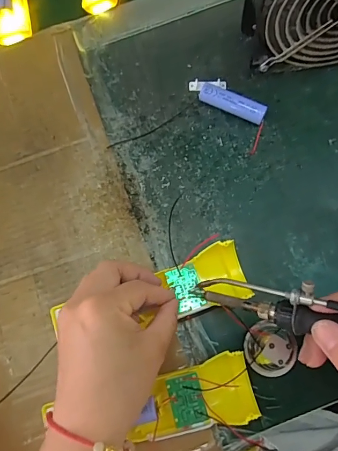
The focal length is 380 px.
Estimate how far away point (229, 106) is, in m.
0.345
